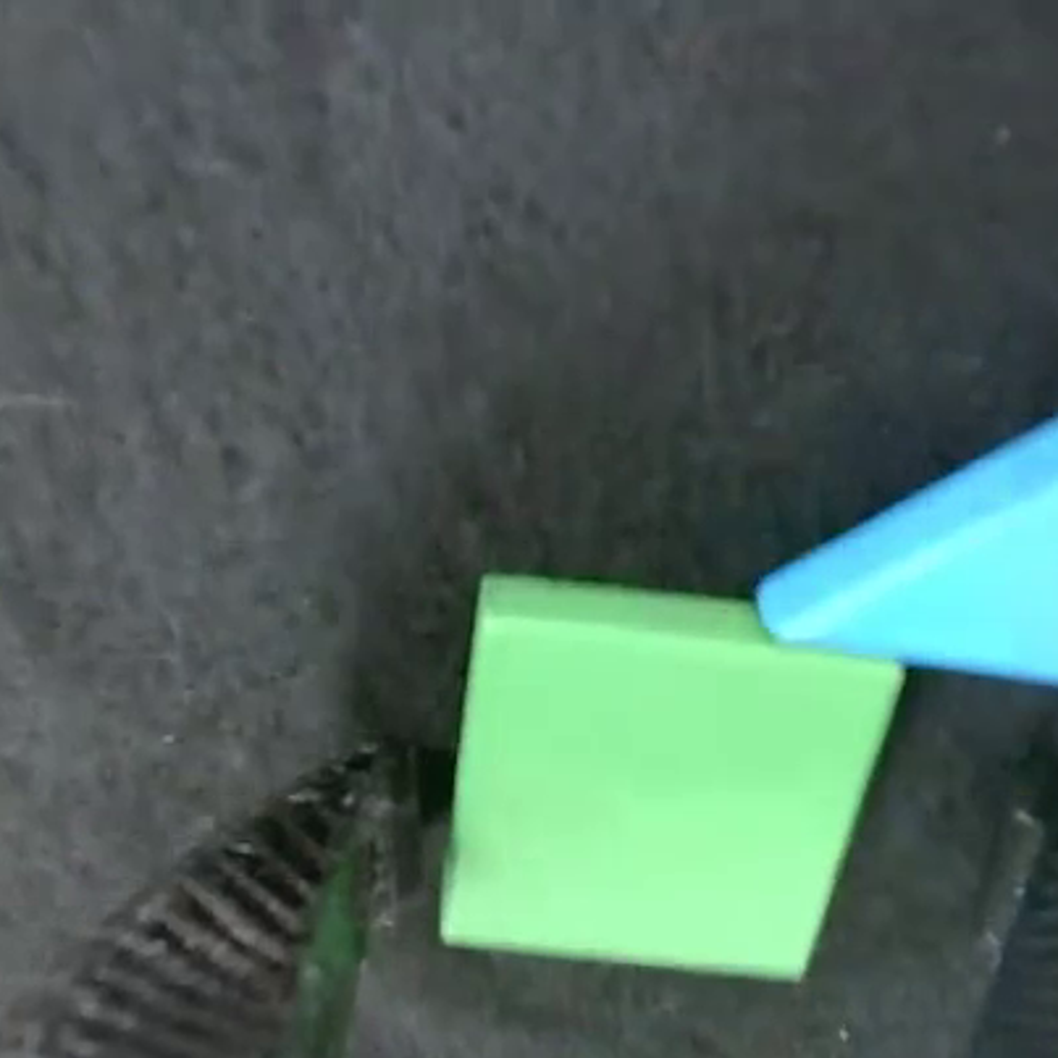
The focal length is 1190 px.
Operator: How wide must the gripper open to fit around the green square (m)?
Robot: 0.035 meters
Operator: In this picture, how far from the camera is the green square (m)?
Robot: 0.104 meters
